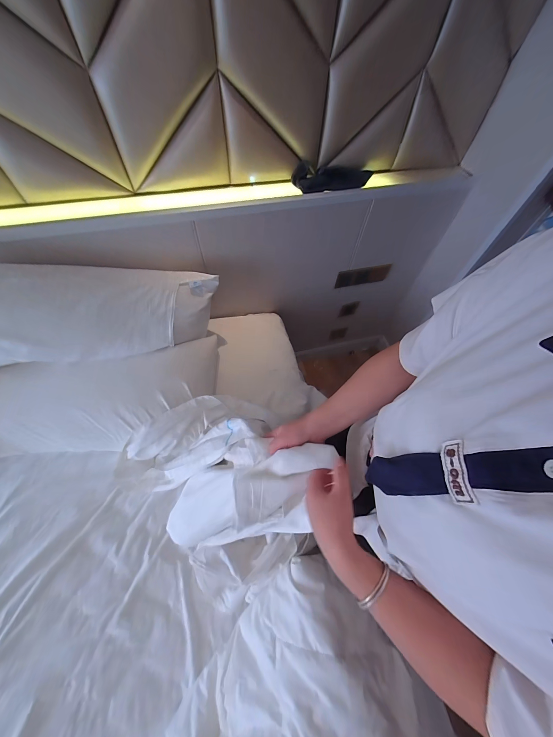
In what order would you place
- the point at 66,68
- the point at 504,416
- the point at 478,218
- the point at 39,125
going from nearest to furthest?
the point at 504,416 → the point at 66,68 → the point at 39,125 → the point at 478,218

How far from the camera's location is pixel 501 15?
2.562ft

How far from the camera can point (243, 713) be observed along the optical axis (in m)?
0.49

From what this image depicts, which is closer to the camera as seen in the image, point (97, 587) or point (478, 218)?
point (97, 587)

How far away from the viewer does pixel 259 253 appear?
988mm

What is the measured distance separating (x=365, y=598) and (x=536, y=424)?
0.910 ft

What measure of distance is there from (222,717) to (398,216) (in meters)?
1.47

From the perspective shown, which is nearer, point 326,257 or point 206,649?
point 206,649

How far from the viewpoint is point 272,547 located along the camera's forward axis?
590 mm

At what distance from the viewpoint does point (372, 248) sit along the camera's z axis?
3.477 feet

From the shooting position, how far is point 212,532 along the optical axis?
23.66 inches

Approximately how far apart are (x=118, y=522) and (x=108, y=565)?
0.321 feet

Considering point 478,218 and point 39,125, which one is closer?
point 39,125

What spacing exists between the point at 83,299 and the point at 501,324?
876 mm

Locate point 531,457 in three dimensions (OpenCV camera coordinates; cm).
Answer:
(18.8, 6.5, 18.8)

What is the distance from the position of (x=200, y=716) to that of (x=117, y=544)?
1.348 ft

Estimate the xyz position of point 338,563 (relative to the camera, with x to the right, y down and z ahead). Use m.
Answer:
(0.080, 0.250, 0.327)

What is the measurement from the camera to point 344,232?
0.96m

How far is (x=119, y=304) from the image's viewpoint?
28.72 inches

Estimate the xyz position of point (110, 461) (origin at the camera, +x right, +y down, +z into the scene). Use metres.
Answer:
(-0.530, 0.296, 0.815)

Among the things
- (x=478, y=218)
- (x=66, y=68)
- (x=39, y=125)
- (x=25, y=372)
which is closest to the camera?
(x=66, y=68)

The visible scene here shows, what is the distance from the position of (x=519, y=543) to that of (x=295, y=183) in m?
1.01

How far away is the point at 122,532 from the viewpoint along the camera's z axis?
0.73 meters
